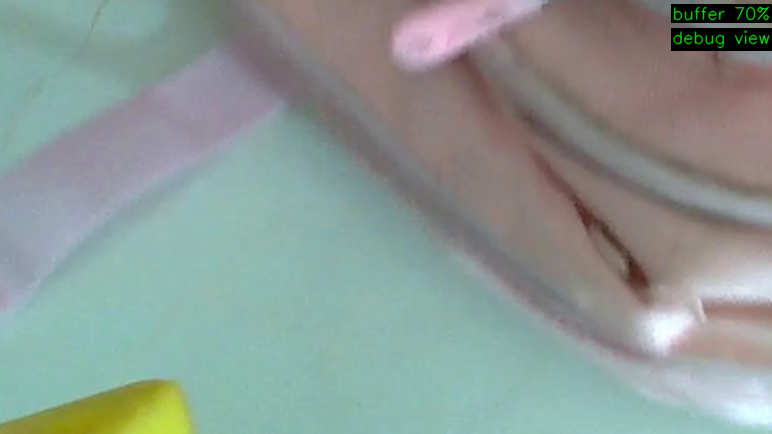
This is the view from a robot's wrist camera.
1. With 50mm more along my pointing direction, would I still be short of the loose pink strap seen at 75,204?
yes
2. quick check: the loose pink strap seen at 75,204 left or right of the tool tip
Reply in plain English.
It's left for the loose pink strap seen at 75,204.
